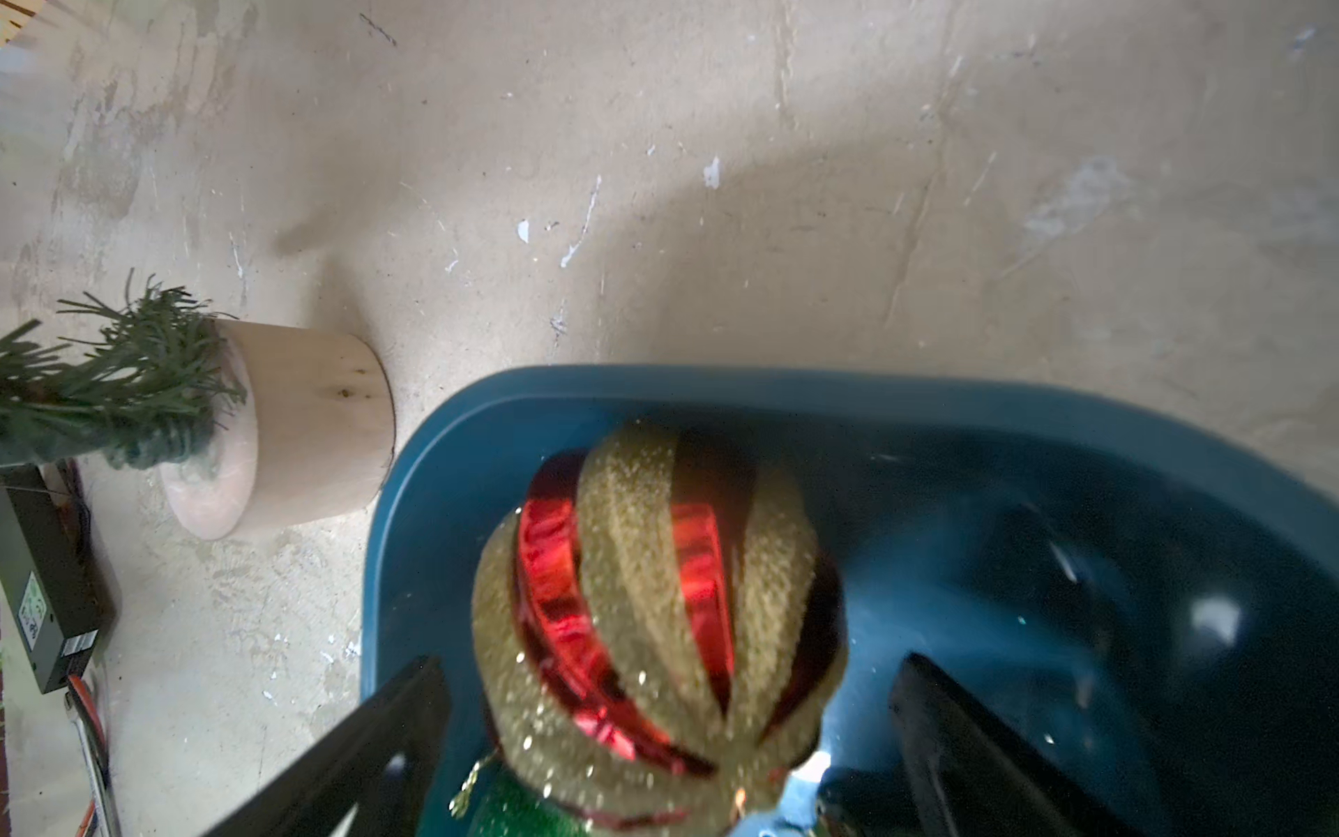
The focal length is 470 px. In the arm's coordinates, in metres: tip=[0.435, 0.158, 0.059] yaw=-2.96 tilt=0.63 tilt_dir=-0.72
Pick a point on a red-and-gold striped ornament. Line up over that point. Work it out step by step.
Red-and-gold striped ornament: at (660, 615)
Where the gripper would land: (670, 684)
Gap right in the image ≈ 0.009 m (measured in the arm's xy plane; from this camera angle, the point appears left of the landing spot)
Gap up in the image ≈ 0.022 m
Image right, in the arm's axes = (cos(yaw), sin(yaw)) = (cos(-2.96), sin(-2.96)) = (-0.984, -0.181)
Image up, in the arm's axes = (-sin(yaw), cos(yaw)) = (0.181, -0.984)
Move = gap right * image right + gap up * image up = 0.009 * (-0.984, -0.181) + 0.022 * (0.181, -0.984) = (-0.005, -0.023) m
Target = tip + move = (0.435, 0.158) + (-0.005, -0.023) = (0.430, 0.135) m
Distance to move = sqrt((-0.005)^2 + (-0.023)^2) = 0.024 m
Lined up before the move (within 0.02 m)? 0.024 >= 0.02, so no
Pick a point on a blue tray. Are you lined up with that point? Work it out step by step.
Blue tray: at (796, 406)
Where the gripper would land: (670, 684)
Gap right in the image ≈ 0.028 m
Gap up in the image ≈ 0.051 m
Image right, in the arm's axes = (cos(yaw), sin(yaw)) = (cos(-2.96), sin(-2.96)) = (-0.984, -0.181)
Image up, in the arm's axes = (-sin(yaw), cos(yaw)) = (0.181, -0.984)
Move = gap right * image right + gap up * image up = 0.028 * (-0.984, -0.181) + 0.051 * (0.181, -0.984) = (-0.018, -0.055) m
Target = tip + move = (0.435, 0.158) + (-0.018, -0.055) = (0.417, 0.103) m
Distance to move = sqrt((-0.018)^2 + (-0.055)^2) = 0.058 m
Lined up (within 0.02 m)? 0.058 >= 0.02, so no
